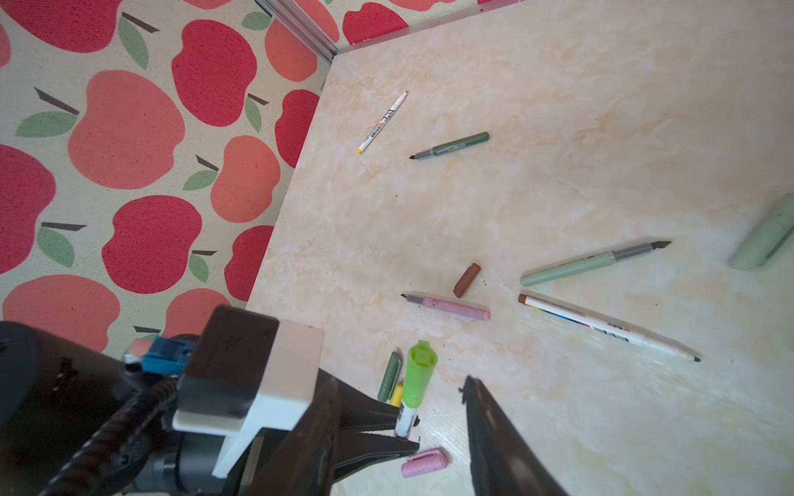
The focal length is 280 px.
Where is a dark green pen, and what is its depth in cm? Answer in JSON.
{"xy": [455, 146], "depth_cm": 37.9}
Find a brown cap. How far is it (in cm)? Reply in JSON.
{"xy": [466, 280], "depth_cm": 32.4}
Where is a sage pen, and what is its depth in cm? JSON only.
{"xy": [588, 263], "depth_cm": 25.7}
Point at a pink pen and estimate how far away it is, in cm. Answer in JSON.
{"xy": [451, 307], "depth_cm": 32.9}
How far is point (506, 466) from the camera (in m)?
0.061
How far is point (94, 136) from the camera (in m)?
0.455
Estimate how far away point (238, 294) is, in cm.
67.7
